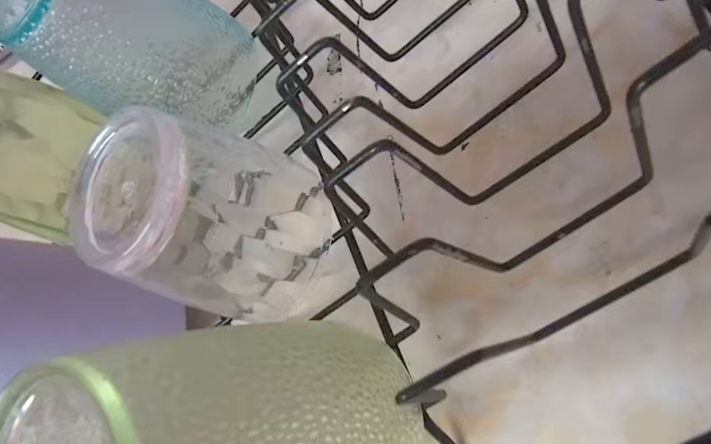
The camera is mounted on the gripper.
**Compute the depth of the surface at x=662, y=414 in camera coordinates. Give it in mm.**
170

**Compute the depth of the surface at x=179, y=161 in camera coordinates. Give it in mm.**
173

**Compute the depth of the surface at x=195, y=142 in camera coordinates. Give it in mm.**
180

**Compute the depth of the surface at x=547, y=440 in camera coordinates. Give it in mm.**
186

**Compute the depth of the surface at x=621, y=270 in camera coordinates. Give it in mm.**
186

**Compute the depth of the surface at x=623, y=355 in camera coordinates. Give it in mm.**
180

